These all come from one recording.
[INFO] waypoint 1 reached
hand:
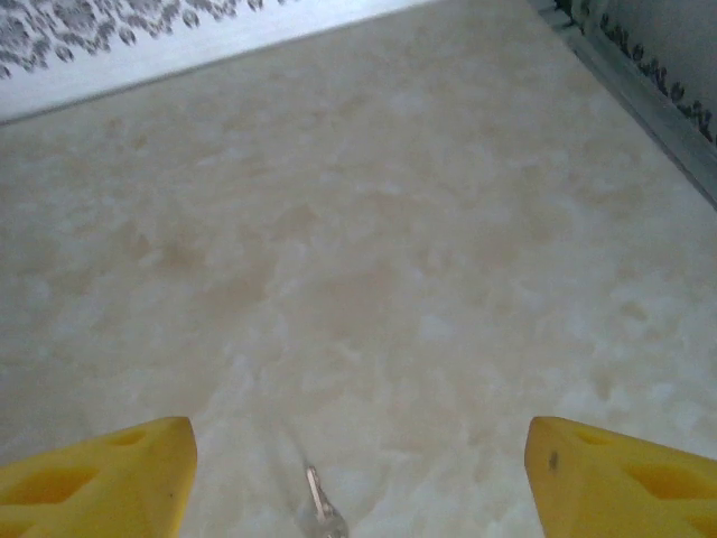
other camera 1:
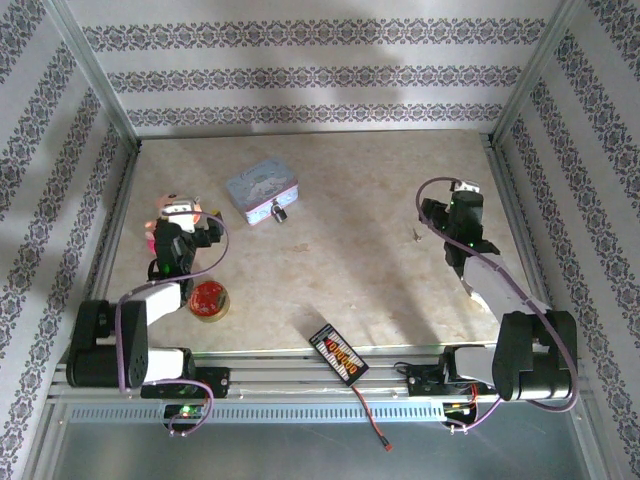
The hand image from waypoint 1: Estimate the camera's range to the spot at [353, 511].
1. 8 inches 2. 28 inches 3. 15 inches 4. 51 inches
1
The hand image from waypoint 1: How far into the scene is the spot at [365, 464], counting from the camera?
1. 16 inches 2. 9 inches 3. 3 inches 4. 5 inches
2
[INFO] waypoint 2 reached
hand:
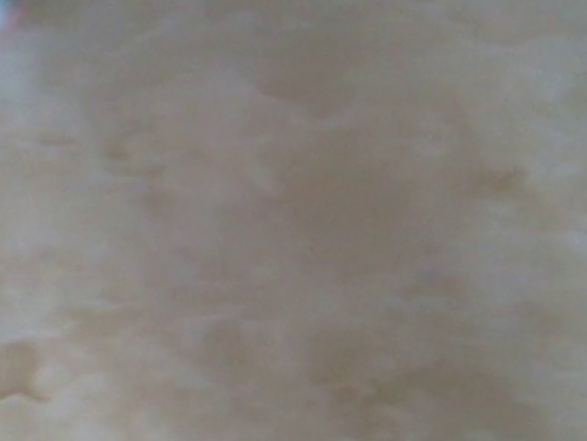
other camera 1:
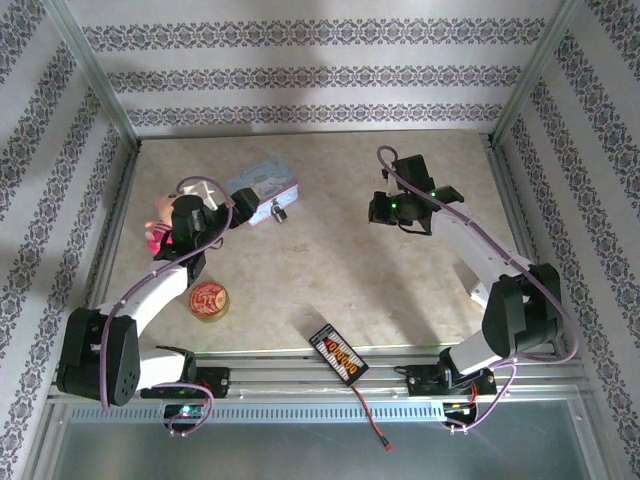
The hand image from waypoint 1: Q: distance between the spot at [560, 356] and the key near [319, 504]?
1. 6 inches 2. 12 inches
1
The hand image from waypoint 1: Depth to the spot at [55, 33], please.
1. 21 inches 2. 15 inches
2
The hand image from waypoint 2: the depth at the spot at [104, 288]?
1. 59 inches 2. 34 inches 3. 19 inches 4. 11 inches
4
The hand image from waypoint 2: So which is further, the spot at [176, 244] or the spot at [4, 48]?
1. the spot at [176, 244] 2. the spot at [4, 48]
2
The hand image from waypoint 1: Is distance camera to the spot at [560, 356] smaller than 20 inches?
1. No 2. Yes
2
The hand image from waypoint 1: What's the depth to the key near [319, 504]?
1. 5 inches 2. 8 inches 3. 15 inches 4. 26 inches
2
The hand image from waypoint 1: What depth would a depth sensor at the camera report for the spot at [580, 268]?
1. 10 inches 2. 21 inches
1
